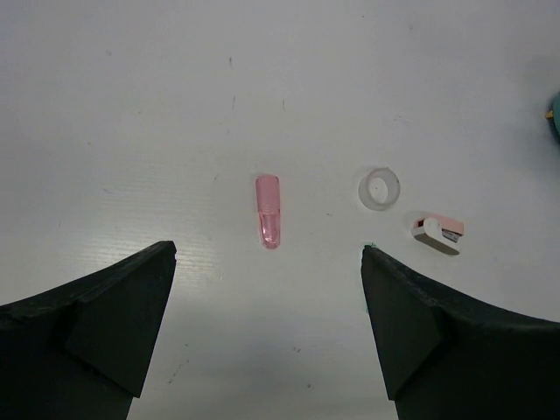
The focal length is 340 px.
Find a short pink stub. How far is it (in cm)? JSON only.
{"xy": [267, 184], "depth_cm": 39.9}
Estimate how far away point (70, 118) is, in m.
0.369
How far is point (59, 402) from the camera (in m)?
0.076
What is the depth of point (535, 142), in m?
0.539
